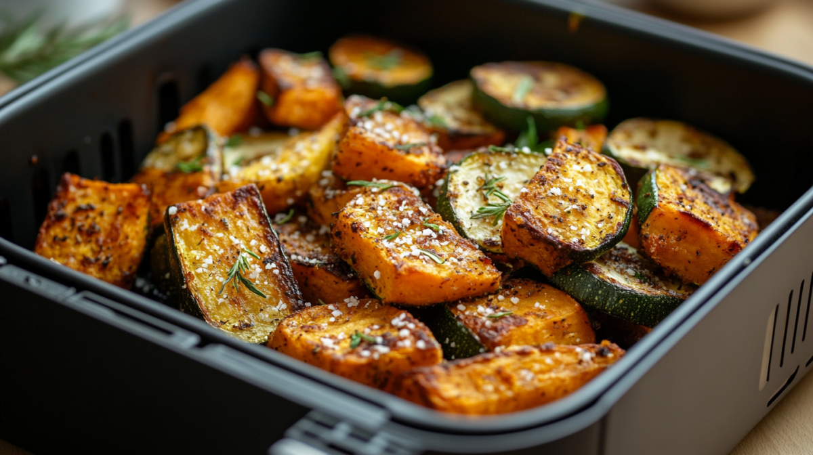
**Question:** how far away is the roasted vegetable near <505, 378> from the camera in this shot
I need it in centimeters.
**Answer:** Looks like 31.4 cm.

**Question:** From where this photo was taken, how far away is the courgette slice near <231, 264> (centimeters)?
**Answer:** Somewhere near 37.0 cm.

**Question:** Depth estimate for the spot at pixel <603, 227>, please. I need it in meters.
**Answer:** Around 0.363 m.

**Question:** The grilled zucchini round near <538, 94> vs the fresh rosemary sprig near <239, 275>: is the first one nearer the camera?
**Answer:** Nope

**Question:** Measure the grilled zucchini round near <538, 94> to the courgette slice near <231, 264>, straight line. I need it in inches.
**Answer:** I get 5.6 in.

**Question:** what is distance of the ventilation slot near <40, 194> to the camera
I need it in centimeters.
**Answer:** About 41.7 cm from the camera.

